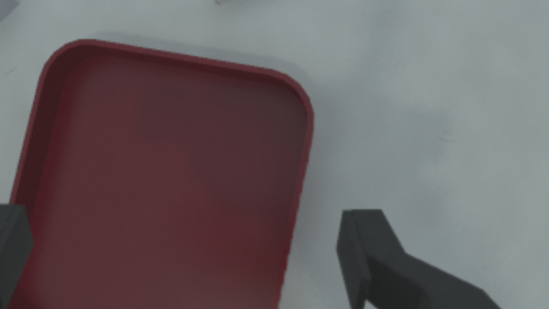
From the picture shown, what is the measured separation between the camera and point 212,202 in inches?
10.76

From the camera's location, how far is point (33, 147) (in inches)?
10.51

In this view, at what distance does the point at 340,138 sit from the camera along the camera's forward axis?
27.5cm

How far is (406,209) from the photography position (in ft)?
0.884

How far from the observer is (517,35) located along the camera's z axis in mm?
273

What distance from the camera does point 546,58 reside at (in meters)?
0.271

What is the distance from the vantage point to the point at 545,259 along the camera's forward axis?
0.263 metres
